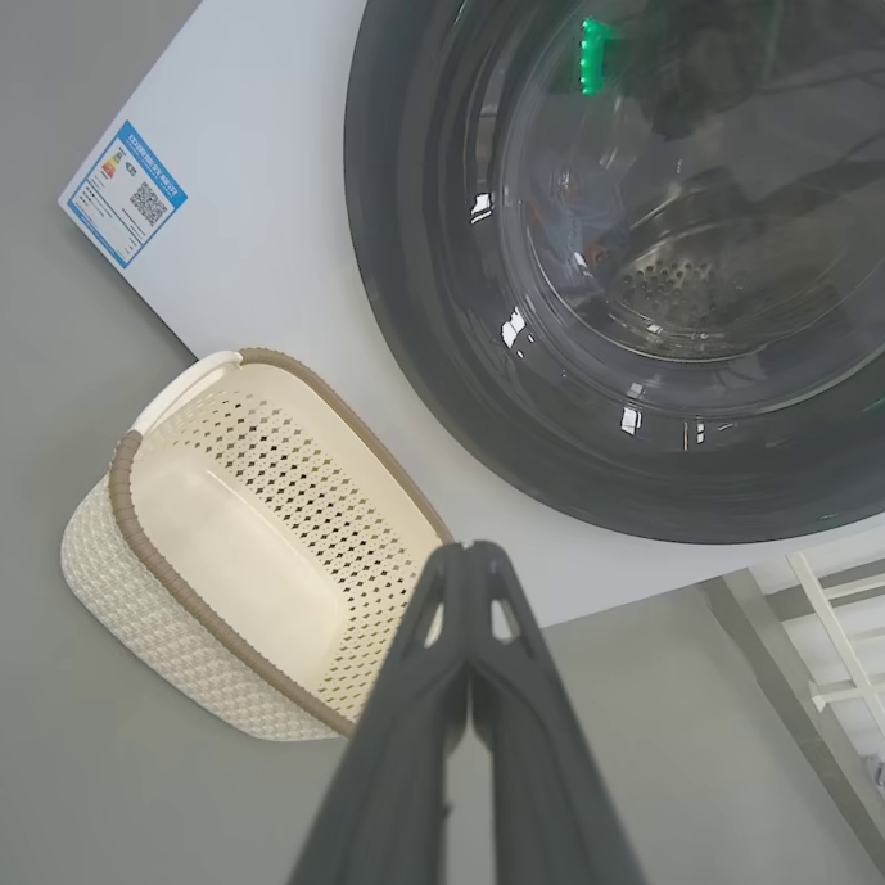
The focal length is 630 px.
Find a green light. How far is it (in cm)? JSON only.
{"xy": [596, 34], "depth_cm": 37.8}
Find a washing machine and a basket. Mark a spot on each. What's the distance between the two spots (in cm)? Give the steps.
Washing machine: at (739, 271), depth ≈ 43.2 cm
Basket: at (254, 534), depth ≈ 57.5 cm
Difference across the image ≈ 43.1 cm
Depth difference = 57.5 - 43.2 = 14.3 cm
Distance = √(difference across the image² + depth difference²) = √(43.1² + 14.3²) = 45.4 cm
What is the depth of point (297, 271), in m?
0.49
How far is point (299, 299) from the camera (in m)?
0.51
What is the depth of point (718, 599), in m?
1.56
